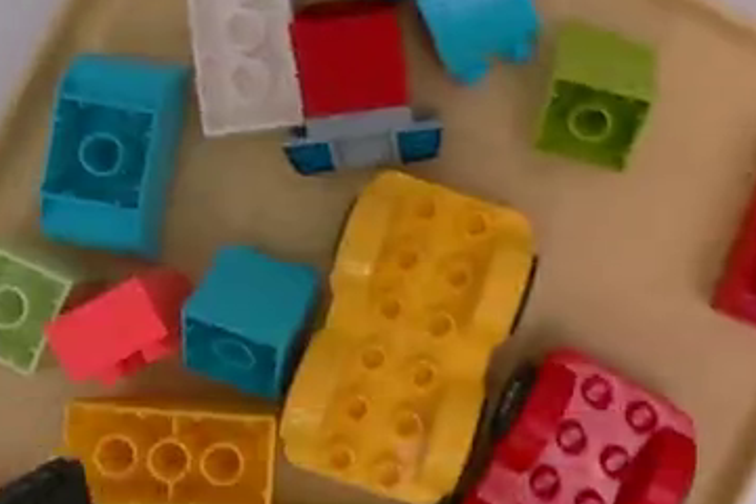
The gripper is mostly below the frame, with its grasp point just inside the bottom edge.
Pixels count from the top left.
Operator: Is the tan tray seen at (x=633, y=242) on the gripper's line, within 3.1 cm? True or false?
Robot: False
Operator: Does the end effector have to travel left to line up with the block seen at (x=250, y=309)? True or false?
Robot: True
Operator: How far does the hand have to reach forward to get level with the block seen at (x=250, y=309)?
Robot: Approx. 5.3 in
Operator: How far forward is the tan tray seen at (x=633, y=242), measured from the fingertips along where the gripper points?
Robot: Approx. 6.7 in
